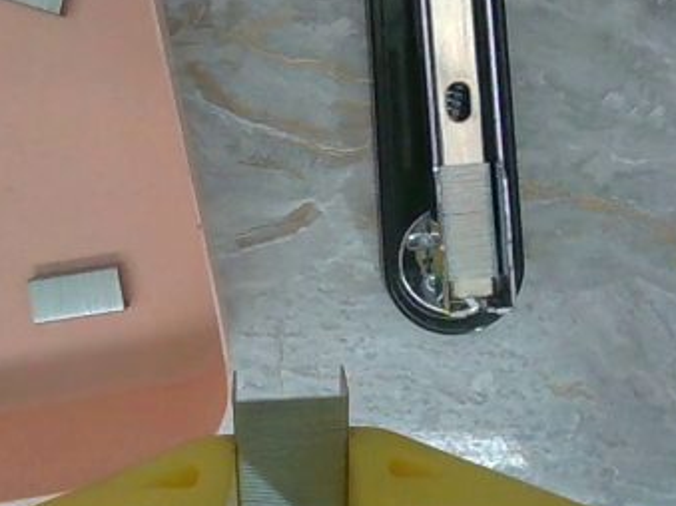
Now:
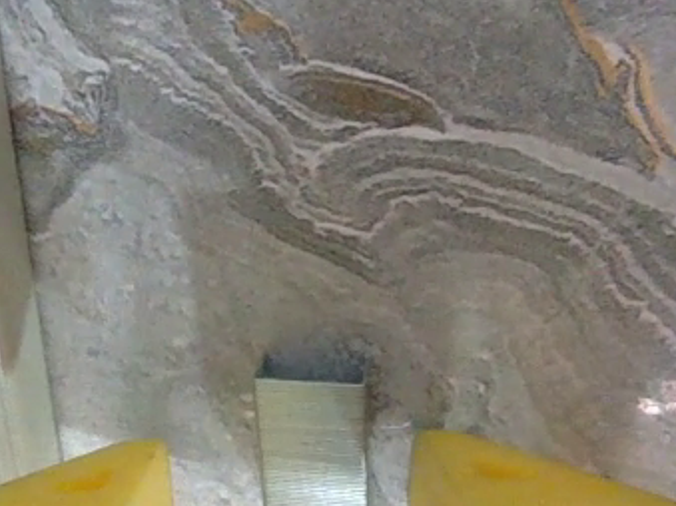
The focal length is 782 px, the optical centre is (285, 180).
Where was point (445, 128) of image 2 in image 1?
out of view
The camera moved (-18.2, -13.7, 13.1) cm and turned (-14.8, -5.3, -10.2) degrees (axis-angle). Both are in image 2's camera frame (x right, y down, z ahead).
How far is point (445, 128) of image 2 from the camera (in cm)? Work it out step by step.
In image 1: out of view, so can't triangulate
Depth by eye: about 8.0 cm
